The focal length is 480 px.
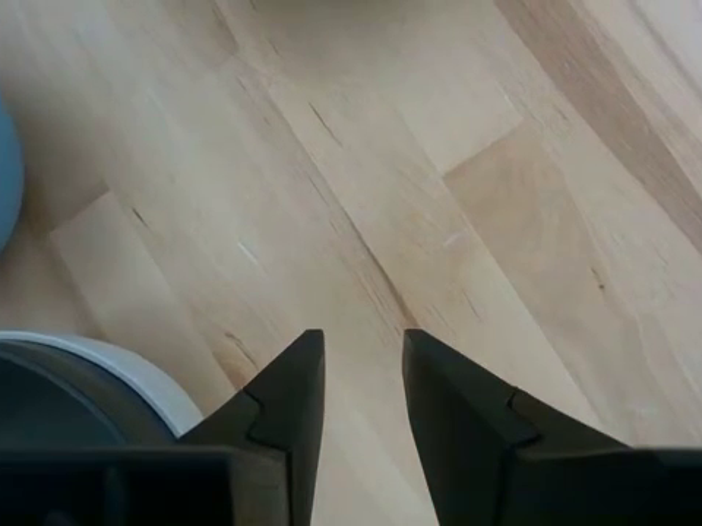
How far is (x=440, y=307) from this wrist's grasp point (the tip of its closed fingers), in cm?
12.7

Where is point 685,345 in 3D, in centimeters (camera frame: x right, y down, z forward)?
(15.7, 3.9, 22.9)

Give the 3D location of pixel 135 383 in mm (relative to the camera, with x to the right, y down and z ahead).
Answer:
(-77, 43, 165)

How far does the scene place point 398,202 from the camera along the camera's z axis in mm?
231

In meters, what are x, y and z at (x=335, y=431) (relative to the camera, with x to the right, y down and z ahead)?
(-0.008, 0.083, 0.233)

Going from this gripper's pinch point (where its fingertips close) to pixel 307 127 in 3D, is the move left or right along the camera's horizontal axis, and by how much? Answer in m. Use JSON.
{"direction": "left", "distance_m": 0.026}

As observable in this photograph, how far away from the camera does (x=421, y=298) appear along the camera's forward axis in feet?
0.757

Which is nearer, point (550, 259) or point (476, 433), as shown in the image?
point (476, 433)

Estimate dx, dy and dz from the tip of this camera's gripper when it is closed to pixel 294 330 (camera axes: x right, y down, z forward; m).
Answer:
(-0.033, 0.014, 0.123)

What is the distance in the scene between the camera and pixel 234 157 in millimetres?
232

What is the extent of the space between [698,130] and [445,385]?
0.226 metres

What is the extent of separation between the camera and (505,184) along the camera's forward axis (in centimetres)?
23.0

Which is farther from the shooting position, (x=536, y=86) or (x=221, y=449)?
(x=536, y=86)

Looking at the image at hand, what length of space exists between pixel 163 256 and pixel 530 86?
19.7 cm

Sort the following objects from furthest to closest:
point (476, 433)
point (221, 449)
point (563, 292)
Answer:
point (563, 292)
point (476, 433)
point (221, 449)

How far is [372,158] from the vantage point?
230 mm

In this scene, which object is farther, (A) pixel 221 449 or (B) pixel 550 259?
(B) pixel 550 259

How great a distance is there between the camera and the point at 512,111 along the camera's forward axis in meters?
0.230

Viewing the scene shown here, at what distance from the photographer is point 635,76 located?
0.755 ft

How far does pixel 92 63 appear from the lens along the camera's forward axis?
23.3 cm

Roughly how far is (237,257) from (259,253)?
11mm

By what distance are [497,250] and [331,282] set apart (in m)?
0.081

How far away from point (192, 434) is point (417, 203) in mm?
186

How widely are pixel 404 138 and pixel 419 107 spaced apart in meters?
0.016

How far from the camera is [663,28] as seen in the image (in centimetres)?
23.1

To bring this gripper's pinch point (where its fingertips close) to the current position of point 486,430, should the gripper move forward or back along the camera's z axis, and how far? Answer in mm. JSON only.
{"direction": "back", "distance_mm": 43}

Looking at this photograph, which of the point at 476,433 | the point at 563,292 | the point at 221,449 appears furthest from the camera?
the point at 563,292
